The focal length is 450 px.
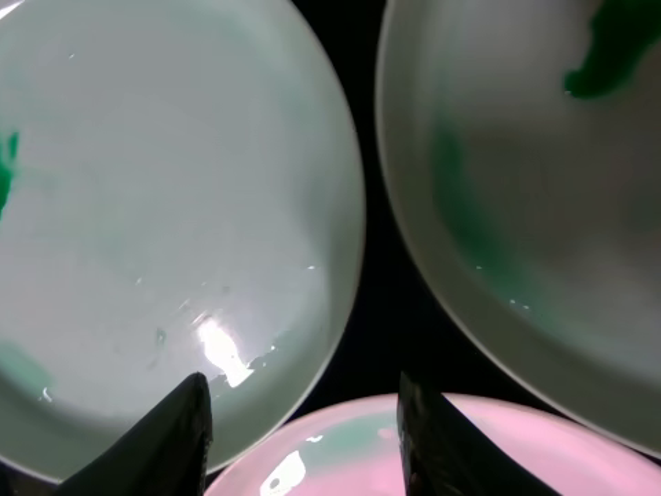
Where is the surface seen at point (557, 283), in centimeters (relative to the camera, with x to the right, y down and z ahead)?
(6.5, 1.0, 13.4)

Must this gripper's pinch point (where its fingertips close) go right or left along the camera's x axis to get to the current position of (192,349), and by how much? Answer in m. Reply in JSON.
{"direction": "left", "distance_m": 0.041}

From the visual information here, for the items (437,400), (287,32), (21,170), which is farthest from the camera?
(21,170)

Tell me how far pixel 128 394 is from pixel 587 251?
0.519ft

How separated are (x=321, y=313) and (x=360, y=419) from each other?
1.37 inches

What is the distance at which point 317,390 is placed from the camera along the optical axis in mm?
147

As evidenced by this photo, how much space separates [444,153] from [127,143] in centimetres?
10.5

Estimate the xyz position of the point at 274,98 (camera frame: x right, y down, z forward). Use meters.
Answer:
(-0.017, -0.046, 0.136)

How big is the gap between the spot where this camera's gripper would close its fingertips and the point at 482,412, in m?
0.057

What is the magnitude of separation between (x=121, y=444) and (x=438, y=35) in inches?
4.80

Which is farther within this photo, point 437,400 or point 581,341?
point 581,341

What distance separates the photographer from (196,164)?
0.147 m

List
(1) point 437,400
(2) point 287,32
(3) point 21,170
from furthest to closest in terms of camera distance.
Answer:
(3) point 21,170
(2) point 287,32
(1) point 437,400

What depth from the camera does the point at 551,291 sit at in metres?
0.134

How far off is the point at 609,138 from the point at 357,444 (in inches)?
4.57

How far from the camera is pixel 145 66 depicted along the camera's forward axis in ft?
0.478

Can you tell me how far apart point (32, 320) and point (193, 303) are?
0.068 metres

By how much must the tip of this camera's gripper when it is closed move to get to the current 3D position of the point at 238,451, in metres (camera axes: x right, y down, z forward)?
(-0.021, 0.028, 0.041)

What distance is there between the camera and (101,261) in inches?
6.12

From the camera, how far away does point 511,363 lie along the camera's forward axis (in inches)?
4.90

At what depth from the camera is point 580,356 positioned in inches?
5.22

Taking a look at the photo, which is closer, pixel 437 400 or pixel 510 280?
pixel 437 400

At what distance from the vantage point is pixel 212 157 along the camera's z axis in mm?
146

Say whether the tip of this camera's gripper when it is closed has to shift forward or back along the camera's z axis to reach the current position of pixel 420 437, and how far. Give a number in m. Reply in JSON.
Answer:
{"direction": "back", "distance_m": 0.025}

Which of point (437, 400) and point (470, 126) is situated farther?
point (470, 126)

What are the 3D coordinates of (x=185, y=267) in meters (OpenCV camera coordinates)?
(-0.050, 0.007, 0.151)

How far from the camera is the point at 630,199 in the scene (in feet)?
0.427
